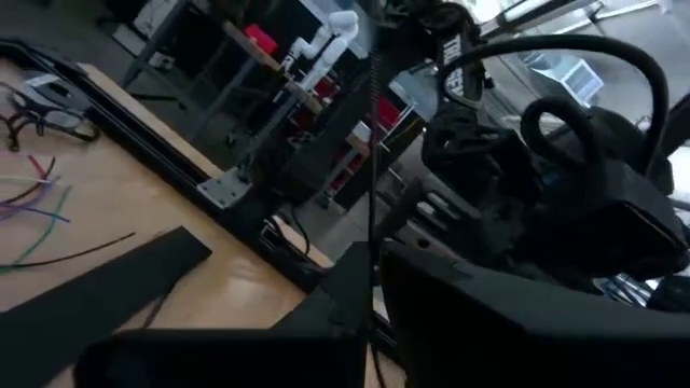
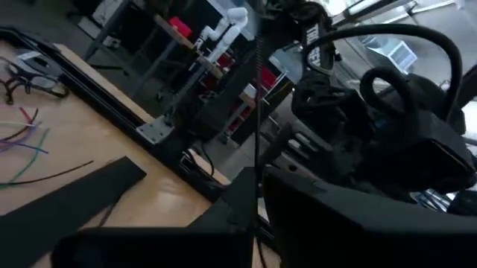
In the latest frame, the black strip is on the left.
